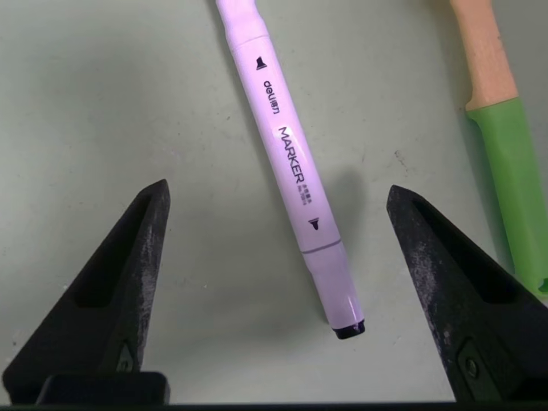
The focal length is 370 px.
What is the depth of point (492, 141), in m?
0.13
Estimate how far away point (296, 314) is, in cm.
15.3
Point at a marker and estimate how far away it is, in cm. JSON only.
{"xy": [293, 165], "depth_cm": 13.4}
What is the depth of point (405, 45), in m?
0.14
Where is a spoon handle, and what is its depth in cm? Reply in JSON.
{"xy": [512, 182], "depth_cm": 13.3}
